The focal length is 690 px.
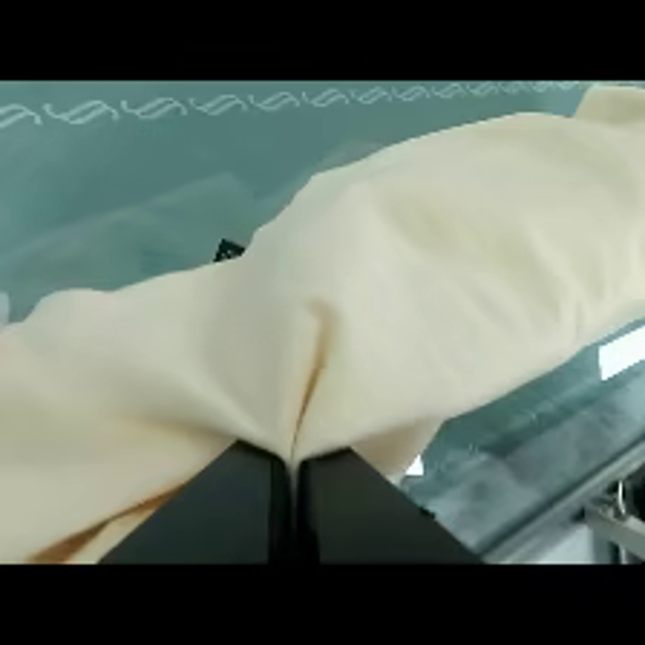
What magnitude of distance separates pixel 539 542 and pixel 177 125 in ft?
1.274

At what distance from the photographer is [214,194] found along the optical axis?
34.0 centimetres

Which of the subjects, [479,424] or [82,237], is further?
[479,424]

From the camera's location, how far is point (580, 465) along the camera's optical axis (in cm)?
55.5

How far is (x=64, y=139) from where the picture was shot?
0.295 metres

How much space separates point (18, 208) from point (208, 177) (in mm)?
93

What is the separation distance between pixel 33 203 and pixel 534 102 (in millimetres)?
368

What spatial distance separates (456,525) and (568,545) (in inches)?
5.12

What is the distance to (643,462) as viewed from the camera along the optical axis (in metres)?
0.590

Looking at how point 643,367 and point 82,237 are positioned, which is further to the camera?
point 643,367

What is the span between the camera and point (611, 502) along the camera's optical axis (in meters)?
0.556

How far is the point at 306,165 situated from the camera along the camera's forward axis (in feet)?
1.228

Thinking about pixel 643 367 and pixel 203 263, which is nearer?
pixel 203 263

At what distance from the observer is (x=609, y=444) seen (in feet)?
1.906

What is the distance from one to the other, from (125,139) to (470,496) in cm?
31.9

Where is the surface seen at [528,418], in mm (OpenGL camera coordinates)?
(167, -63, -508)

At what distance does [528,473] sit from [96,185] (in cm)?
37.0

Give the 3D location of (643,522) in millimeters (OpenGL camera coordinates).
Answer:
(269, -148, -542)

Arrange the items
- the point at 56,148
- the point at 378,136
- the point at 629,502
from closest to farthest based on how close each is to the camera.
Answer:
the point at 56,148 → the point at 378,136 → the point at 629,502

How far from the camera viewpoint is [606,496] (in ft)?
1.819

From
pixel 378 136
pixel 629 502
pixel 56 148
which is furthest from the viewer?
pixel 629 502

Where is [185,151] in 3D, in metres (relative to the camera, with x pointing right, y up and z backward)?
(-0.055, 0.087, -0.330)

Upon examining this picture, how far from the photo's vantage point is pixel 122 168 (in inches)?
12.25
